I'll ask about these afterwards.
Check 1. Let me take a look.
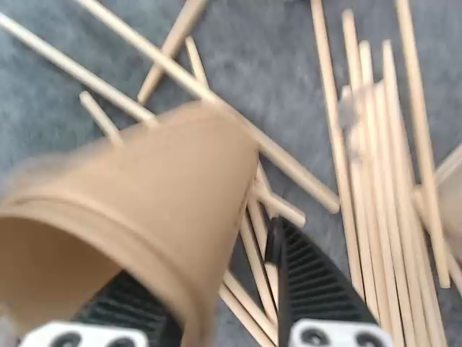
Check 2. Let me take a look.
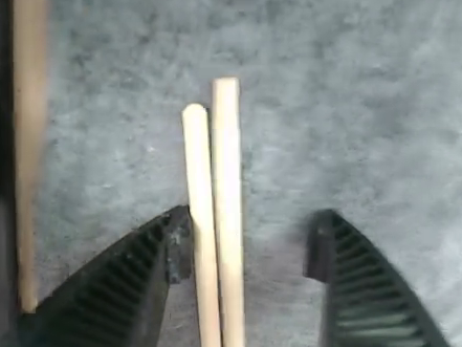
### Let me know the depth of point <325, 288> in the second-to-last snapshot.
3.7 inches

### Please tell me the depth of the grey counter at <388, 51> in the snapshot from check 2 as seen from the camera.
4.0 inches

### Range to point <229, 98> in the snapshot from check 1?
7.0 inches

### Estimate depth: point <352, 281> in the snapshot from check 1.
7.2 inches

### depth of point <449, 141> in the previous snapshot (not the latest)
7.0 inches

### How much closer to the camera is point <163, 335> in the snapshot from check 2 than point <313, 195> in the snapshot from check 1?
1.7 inches

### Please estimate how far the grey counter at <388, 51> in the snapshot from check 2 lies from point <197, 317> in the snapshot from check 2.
3.4 inches

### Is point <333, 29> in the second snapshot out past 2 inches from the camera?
yes

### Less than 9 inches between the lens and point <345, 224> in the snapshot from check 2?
yes

